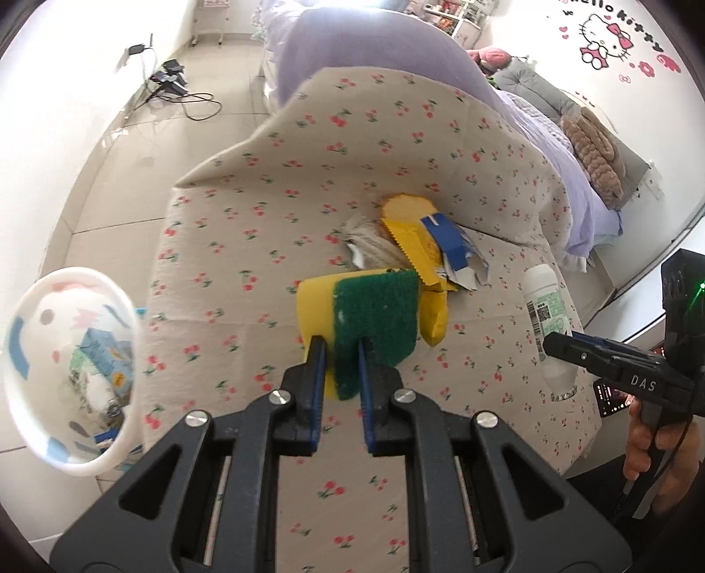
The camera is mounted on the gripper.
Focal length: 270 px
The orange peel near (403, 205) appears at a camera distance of 27.5 centimeters.
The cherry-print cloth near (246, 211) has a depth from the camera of 24.2 centimeters.
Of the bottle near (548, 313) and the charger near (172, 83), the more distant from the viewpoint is the charger.
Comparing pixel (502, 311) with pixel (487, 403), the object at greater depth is pixel (502, 311).
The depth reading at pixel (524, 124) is 39.1 centimeters.
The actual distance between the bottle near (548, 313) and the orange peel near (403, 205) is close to 18.0 centimeters.
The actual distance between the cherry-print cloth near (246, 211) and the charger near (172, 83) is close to 123.1 centimeters.
